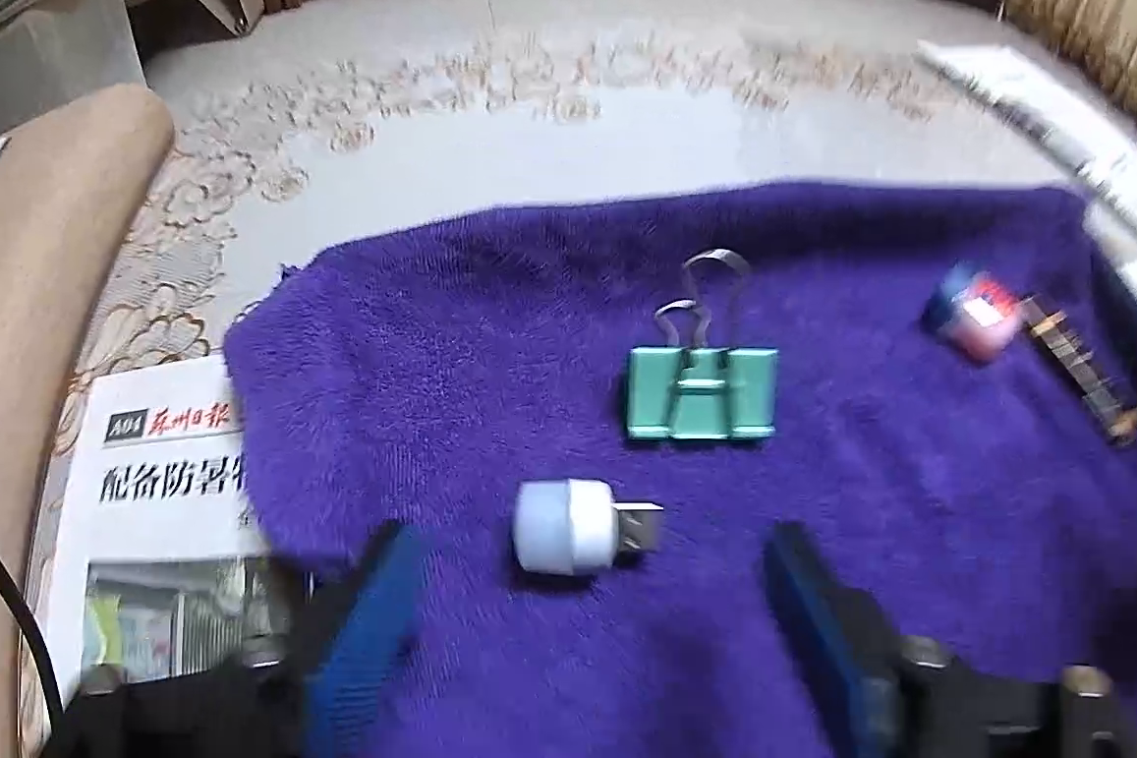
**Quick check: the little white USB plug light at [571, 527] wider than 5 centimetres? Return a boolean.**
false

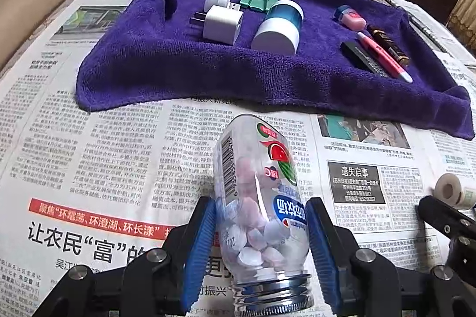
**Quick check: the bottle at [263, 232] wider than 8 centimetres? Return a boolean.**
false

